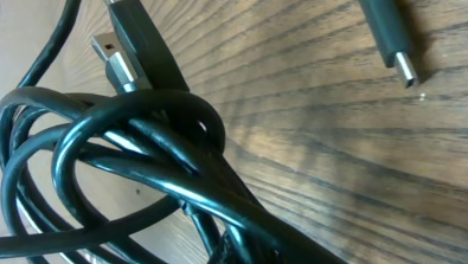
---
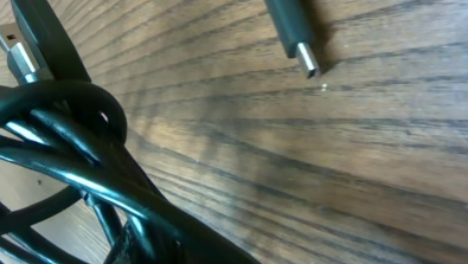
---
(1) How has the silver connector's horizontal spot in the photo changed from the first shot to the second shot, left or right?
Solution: left
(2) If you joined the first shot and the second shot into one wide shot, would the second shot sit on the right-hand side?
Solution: yes
